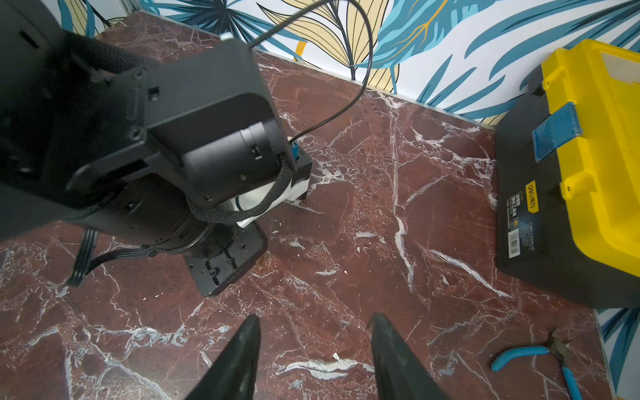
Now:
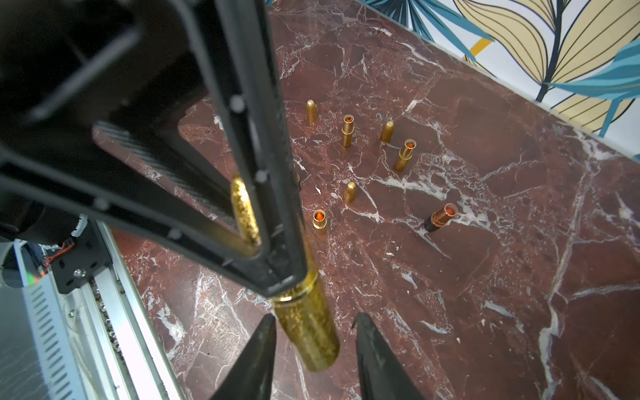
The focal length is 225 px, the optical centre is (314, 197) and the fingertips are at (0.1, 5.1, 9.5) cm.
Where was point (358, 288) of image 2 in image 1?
[255, 274]
